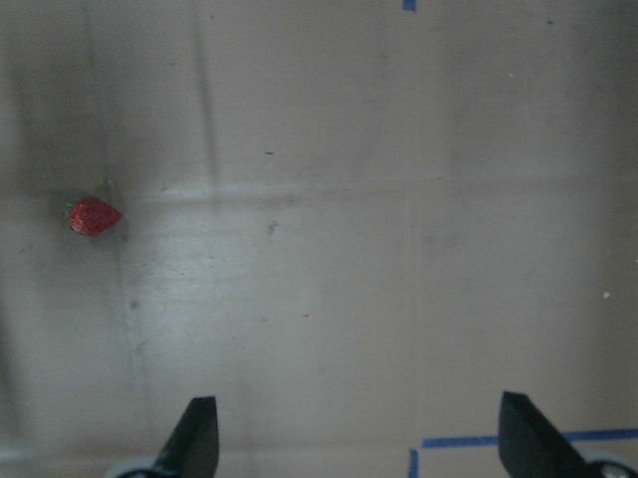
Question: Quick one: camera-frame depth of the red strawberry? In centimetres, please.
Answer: 36.6 cm

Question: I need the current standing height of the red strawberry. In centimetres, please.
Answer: 2.3 cm

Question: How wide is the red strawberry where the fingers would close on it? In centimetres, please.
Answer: 3.4 cm

